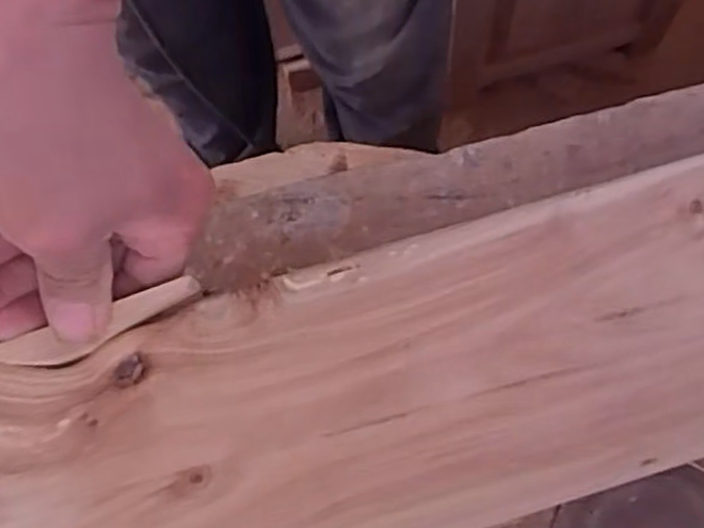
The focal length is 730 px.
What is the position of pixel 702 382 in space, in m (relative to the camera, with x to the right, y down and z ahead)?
(0.135, 0.046, 0.274)

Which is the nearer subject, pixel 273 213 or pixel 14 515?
pixel 14 515

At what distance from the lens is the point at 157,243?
11.00 inches

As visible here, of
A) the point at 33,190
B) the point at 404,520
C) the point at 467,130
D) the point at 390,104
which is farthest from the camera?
the point at 467,130

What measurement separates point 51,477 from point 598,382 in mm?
211

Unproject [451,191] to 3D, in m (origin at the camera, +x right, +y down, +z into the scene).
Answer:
(0.053, -0.038, 0.389)

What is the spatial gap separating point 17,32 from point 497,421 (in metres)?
0.205

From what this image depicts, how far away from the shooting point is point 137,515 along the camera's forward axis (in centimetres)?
26.6

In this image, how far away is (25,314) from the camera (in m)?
0.288

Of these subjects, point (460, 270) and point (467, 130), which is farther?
point (467, 130)

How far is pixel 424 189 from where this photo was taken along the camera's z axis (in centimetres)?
39.1

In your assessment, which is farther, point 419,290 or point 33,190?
point 419,290

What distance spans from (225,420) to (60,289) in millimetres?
78

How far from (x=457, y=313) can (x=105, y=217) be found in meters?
0.138

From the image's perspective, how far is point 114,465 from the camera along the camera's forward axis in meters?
0.273

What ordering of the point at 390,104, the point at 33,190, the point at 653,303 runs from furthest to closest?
the point at 390,104 > the point at 653,303 > the point at 33,190

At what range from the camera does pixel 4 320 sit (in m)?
0.288

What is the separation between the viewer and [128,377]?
11.30 inches

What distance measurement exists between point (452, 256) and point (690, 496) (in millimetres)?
156

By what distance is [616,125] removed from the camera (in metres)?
0.402

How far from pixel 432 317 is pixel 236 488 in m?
0.101

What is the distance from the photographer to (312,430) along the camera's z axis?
27.5 centimetres

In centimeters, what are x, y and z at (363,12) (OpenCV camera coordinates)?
(0.9, -19.6, 59.1)
